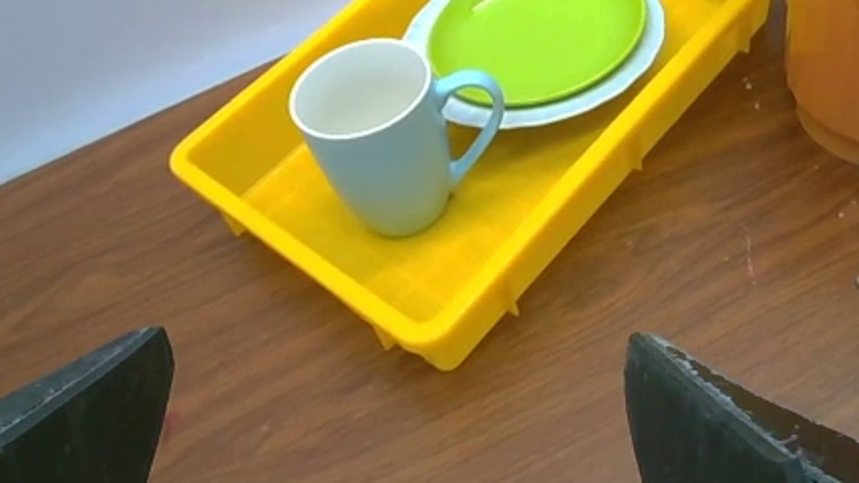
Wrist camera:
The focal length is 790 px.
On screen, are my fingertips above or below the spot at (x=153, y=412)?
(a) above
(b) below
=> (a)
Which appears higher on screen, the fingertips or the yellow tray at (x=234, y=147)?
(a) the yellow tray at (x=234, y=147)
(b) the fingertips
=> (a)
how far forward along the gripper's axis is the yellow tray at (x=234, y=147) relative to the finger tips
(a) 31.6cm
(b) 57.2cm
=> (a)
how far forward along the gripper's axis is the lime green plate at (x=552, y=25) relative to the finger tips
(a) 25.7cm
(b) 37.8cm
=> (b)
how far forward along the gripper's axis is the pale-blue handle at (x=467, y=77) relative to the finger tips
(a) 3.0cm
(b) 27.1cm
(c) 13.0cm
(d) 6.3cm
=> (b)
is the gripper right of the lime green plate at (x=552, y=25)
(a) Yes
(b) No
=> (b)
